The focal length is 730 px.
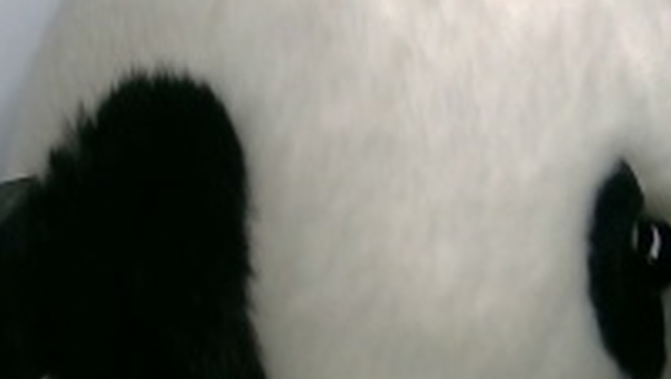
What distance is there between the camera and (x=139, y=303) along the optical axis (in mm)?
84

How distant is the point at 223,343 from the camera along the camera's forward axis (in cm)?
8.2

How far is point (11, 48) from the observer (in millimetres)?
194

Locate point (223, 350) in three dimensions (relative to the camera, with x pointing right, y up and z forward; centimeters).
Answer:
(-1.3, -1.8, 8.2)

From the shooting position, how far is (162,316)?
0.08 meters

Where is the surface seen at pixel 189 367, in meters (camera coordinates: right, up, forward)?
(-0.017, -0.020, 0.083)

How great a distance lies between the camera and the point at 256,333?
0.265 feet

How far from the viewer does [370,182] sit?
2.99 inches

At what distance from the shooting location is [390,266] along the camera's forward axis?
0.249 feet

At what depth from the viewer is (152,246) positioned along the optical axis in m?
0.08

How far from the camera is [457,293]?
7.6cm

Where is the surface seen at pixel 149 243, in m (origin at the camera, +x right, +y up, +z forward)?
(-0.021, -0.006, 0.083)
